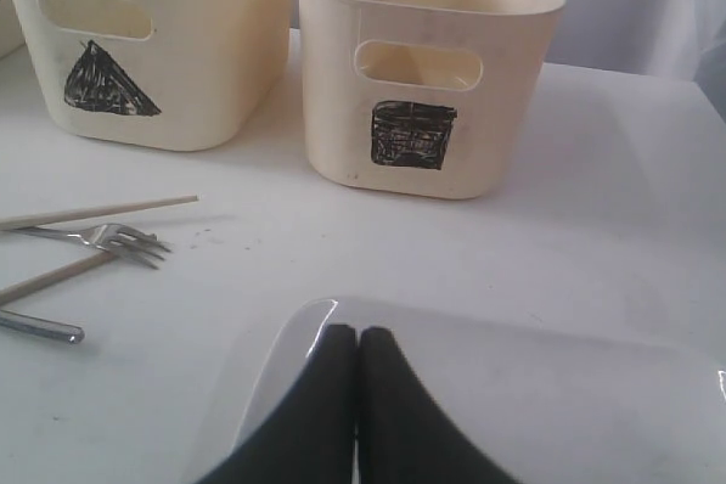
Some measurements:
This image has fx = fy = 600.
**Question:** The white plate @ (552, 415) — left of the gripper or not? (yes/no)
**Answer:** no

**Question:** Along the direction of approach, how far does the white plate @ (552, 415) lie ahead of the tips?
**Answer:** around 5.9 in

